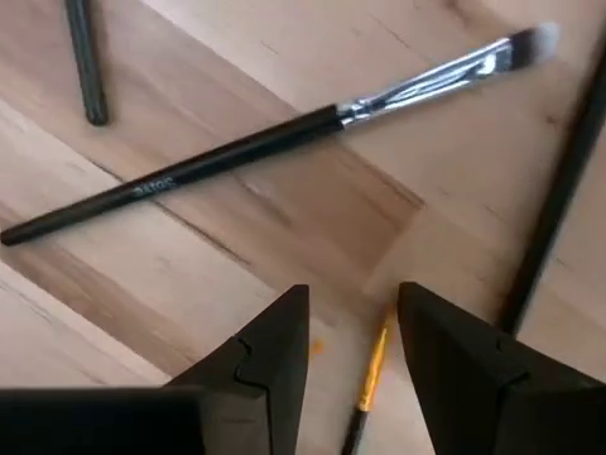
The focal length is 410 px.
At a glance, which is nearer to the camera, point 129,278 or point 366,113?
point 366,113

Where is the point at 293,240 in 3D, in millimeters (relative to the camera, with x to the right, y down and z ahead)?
(-2, 4, 112)

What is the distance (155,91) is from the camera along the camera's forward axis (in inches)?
4.29

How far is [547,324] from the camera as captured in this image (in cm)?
10.6

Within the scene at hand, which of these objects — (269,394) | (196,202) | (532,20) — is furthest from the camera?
(196,202)

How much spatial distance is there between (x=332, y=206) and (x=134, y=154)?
5.6 centimetres

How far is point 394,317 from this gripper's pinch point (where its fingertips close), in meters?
0.012

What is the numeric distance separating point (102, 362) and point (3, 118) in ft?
0.251

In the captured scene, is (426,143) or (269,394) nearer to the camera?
(269,394)

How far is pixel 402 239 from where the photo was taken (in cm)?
10.8

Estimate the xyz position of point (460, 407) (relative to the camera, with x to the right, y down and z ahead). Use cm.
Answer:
(2.7, 3.1, 7.0)

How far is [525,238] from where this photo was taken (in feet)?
0.336

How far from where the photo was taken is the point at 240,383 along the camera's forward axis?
0.191ft

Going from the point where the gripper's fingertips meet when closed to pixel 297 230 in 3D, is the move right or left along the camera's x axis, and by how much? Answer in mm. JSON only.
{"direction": "left", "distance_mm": 18}

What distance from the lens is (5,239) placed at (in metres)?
0.124

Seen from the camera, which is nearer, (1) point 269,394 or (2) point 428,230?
(1) point 269,394

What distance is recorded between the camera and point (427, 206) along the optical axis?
0.105m

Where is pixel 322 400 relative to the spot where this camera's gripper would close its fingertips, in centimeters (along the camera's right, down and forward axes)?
(-1.0, 3.3, 1.3)

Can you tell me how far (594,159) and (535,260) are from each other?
2.8 centimetres

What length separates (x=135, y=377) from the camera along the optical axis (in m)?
0.130

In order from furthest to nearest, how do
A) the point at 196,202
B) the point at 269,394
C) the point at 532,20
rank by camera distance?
1. the point at 196,202
2. the point at 532,20
3. the point at 269,394

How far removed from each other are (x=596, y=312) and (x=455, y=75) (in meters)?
0.072

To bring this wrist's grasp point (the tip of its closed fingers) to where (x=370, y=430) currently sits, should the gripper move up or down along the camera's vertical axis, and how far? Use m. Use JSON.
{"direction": "down", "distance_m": 0.042}

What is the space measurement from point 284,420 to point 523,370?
1.56 inches

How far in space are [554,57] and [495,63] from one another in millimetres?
13

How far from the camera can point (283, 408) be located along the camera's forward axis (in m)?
0.069

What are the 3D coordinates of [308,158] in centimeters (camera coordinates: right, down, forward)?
(0.2, -1.8, 10.7)
